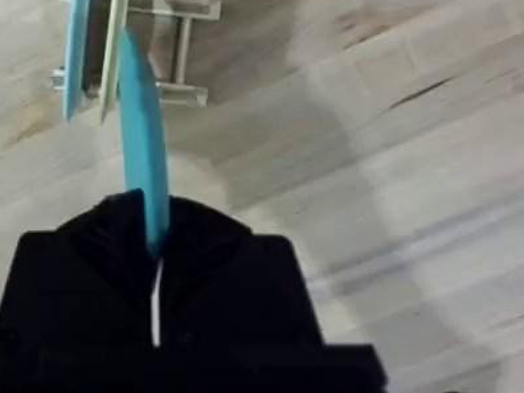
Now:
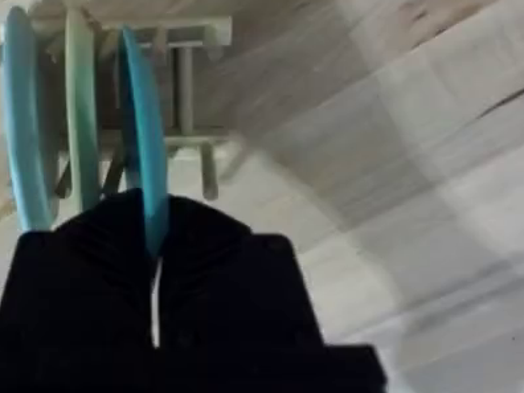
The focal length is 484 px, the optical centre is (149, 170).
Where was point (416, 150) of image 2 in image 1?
[344, 128]
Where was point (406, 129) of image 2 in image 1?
[337, 110]
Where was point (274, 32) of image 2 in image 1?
[249, 22]
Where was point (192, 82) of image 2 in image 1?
[187, 49]
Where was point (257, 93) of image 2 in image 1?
[233, 65]
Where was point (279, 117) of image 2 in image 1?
[247, 86]
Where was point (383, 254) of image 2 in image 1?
[316, 216]
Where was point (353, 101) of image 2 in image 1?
[301, 82]
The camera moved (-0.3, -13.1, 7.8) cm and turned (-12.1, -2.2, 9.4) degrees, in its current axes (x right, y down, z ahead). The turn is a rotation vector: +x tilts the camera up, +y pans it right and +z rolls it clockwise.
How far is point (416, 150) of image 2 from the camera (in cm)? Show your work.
In image 1: (344, 128)
Lens distortion: small
Corrected for the turn = (344, 128) rotated by (12.1, 2.2, -9.4) degrees = (357, -15)
Shift in y = -15 − 150 = -165 px
Pixels from centre = -15 − 170 = -185 px
Depth = (focal length × move down − pixels from centre × move ahead) ÷ shift = (484 × (-13.1) − (-185) × 7.8) ÷ (-165) = (-6340.4 − (-1443)) ÷ (-165) = -4897.4 ÷ (-165) = 29.7 cm
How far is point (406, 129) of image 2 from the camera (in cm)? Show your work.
In image 1: (337, 110)
Lens distortion: small
Corrected for the turn = (337, 110) rotated by (12.1, 2.2, -9.4) degrees = (348, -34)
Shift in y = -34 − 129 = -163 px
Pixels from centre = -34 − 170 = -204 px
Depth = (focal length × move down − pixels from centre × move ahead) ÷ shift = (484 × (-13.1) − (-204) × 7.8) ÷ (-163) = (-6340.4 − (-1591.2)) ÷ (-163) = -4749.2 ÷ (-163) = 29.1 cm
